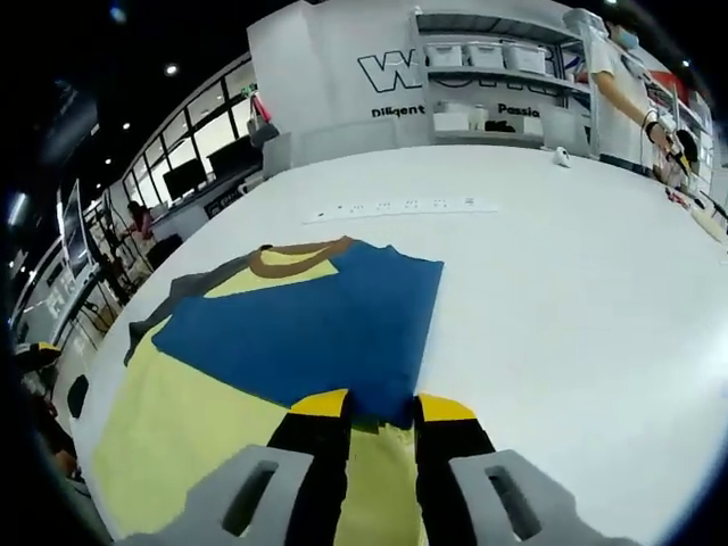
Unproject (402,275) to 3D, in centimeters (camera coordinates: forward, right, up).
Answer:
(21.0, 2.1, 0.8)

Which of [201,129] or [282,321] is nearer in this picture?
[282,321]

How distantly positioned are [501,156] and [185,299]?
78.9 centimetres

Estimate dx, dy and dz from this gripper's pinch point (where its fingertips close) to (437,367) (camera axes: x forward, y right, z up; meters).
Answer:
(0.014, 0.026, 0.003)

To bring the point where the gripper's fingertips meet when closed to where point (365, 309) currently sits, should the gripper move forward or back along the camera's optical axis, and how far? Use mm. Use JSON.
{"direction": "forward", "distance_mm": 59}

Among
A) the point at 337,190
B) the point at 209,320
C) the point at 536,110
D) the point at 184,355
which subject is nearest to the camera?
the point at 184,355

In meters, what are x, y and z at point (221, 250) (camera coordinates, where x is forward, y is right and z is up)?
(0.368, -0.287, 0.062)

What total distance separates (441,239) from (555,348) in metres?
0.17

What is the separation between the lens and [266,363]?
0.527 ft

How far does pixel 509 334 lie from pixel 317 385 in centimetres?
13.4

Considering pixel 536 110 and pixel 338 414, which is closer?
pixel 338 414

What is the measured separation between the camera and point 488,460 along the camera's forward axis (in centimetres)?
5.2

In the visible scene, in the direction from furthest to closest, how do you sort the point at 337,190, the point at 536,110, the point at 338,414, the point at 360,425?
the point at 536,110, the point at 337,190, the point at 360,425, the point at 338,414

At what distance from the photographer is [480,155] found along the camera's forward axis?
1.884 ft

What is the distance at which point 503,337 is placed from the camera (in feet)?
0.48

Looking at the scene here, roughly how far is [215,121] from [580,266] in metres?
4.29

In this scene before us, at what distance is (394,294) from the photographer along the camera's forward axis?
0.19 metres

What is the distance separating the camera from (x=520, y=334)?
145 millimetres

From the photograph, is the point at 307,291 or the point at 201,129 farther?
the point at 201,129

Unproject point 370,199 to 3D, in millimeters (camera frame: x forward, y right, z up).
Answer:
(389, -13, 145)

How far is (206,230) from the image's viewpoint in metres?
0.53

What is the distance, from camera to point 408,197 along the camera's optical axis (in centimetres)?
36.8

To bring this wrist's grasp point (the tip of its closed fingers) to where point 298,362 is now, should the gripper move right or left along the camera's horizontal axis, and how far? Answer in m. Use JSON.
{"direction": "left", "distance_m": 0.068}

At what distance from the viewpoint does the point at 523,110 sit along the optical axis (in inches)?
63.55

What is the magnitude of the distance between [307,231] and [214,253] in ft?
0.68

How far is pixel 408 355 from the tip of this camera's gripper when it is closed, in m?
0.02

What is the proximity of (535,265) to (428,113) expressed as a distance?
5.933 feet
